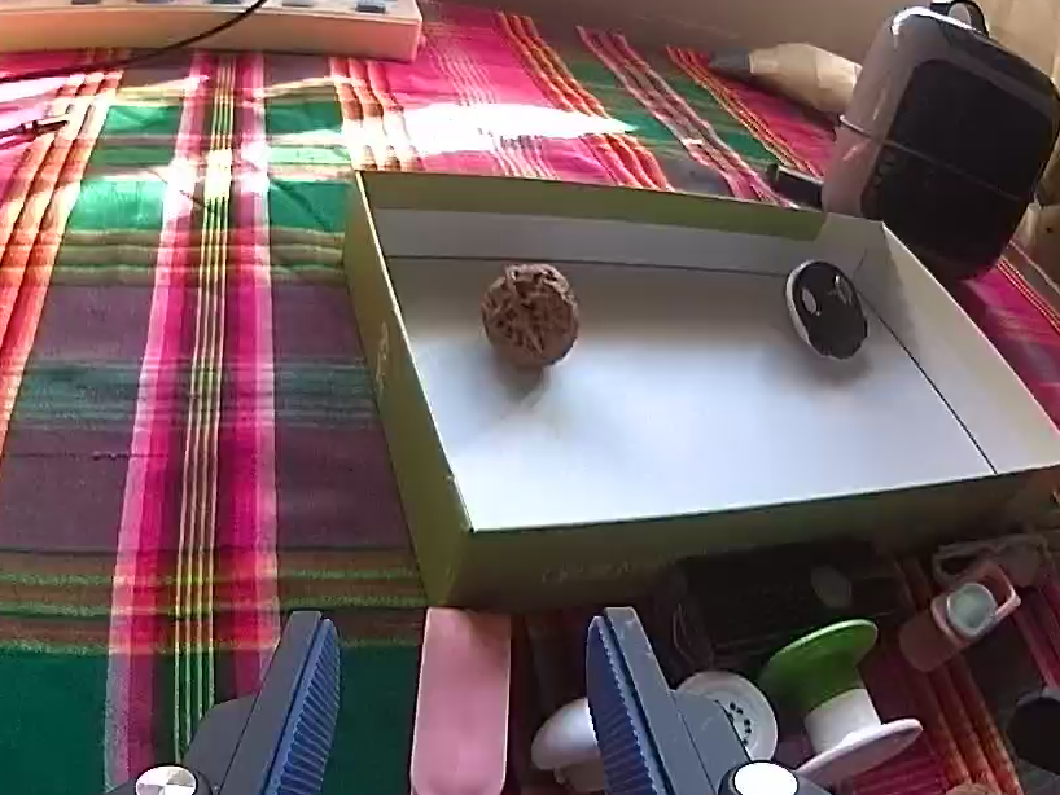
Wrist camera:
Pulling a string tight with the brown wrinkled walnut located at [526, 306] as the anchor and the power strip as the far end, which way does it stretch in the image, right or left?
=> left
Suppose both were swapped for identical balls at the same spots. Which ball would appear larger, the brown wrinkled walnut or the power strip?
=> the brown wrinkled walnut
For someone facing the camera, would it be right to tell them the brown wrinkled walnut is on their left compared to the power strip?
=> yes
